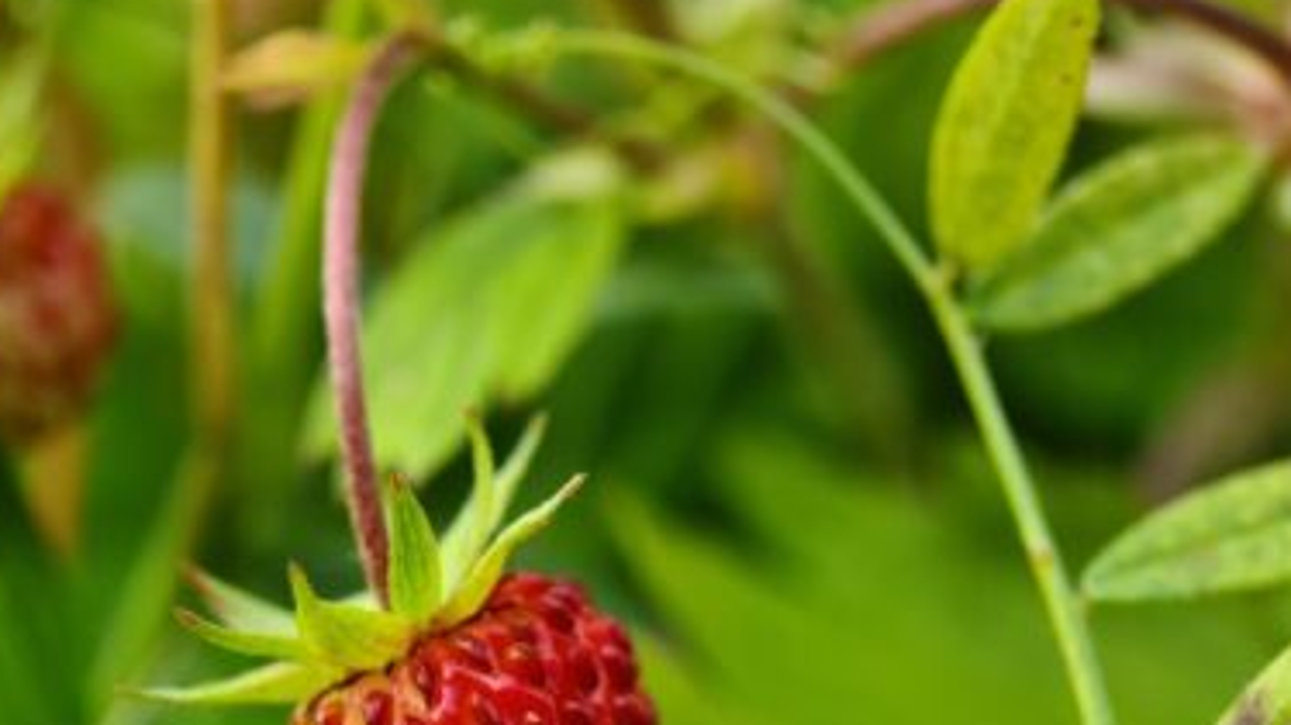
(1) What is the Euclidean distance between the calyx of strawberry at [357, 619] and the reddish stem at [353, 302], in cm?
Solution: 1.1 cm
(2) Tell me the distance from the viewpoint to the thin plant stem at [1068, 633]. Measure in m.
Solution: 0.140 m
